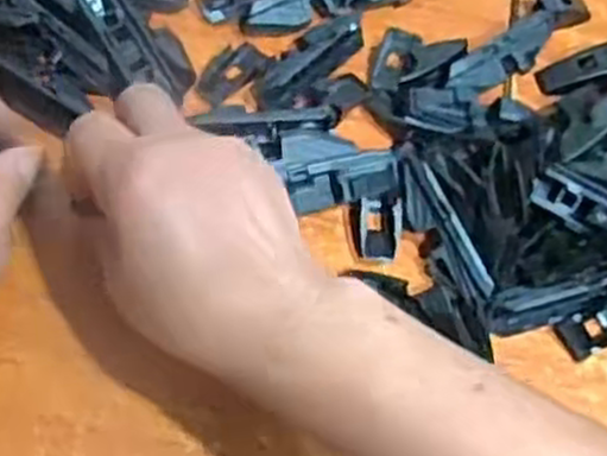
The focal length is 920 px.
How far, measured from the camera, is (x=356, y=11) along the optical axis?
1.617ft

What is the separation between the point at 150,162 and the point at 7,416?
0.418 feet

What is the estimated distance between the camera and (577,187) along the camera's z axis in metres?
0.438

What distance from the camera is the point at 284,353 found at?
308 mm

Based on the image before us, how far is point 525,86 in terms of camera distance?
0.496 meters

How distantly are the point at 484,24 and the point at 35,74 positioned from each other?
23.9cm

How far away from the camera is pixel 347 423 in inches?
11.74

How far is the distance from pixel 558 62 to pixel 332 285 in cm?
23.3

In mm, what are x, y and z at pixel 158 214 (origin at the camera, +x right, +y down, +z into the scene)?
(-52, -5, 326)

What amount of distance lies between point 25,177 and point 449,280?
0.633ft

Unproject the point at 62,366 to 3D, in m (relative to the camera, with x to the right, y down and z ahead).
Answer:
(-0.103, 0.059, 0.382)

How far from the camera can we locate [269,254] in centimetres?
33.0

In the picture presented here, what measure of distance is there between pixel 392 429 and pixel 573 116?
0.764 feet

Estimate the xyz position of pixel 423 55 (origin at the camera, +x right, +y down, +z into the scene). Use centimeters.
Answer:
(5.9, -8.7, 48.2)

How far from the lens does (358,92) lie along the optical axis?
1.540 ft

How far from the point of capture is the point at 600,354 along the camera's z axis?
42.9 centimetres

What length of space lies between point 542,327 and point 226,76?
0.627 ft

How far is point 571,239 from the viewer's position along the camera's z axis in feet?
1.431
